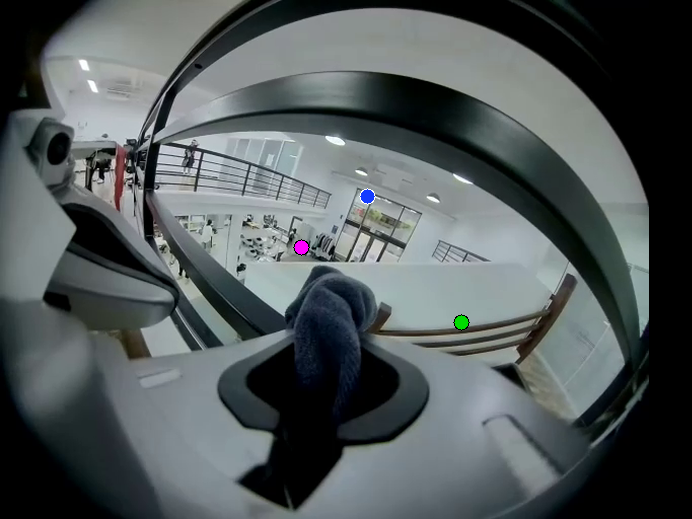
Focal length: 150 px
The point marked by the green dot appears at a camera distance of 1.25 m.
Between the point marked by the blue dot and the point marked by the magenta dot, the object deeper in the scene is the point marked by the magenta dot.
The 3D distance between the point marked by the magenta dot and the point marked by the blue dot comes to 4.62 m.
